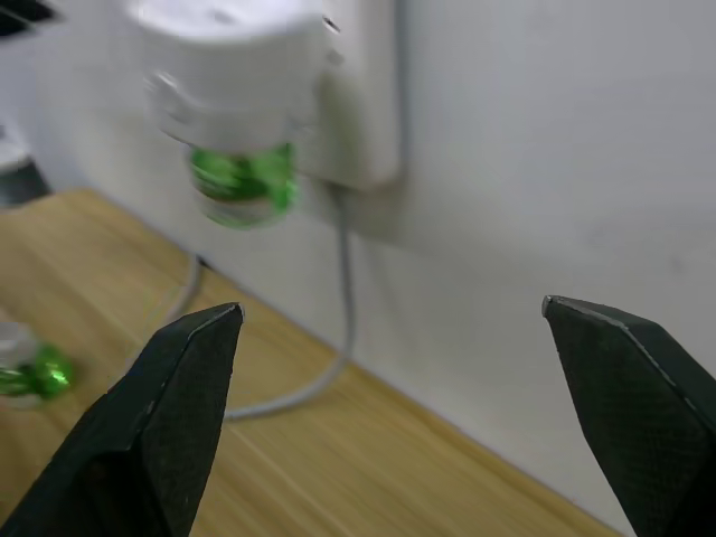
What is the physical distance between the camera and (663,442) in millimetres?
64

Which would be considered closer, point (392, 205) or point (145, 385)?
point (145, 385)

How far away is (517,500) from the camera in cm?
27.0

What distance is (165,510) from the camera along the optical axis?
0.062 meters

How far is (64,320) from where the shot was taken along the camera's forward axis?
0.386m

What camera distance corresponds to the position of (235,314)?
0.323 ft

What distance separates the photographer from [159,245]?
479 millimetres

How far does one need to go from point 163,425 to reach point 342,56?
0.501 feet

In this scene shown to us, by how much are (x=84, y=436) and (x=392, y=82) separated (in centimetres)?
16.8

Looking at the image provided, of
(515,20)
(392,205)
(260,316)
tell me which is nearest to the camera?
(515,20)

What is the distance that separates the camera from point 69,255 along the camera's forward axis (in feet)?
1.513

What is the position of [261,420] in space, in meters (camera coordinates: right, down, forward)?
(-0.069, 0.108, 0.310)

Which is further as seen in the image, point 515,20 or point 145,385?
point 515,20

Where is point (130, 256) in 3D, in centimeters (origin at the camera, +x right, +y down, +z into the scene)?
(-24.3, -1.3, 46.0)

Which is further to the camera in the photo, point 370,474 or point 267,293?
point 267,293

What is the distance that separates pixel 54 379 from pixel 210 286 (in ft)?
0.478

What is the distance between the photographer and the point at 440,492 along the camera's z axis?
27.4 cm

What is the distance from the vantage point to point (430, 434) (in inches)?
11.97

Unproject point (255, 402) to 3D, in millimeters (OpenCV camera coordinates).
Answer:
(-76, 98, 321)

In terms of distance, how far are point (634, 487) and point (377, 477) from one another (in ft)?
0.773

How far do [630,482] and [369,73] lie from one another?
0.524 feet

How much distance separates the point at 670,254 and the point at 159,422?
174 mm

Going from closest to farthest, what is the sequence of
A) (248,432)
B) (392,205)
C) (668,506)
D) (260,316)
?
(668,506)
(392,205)
(248,432)
(260,316)
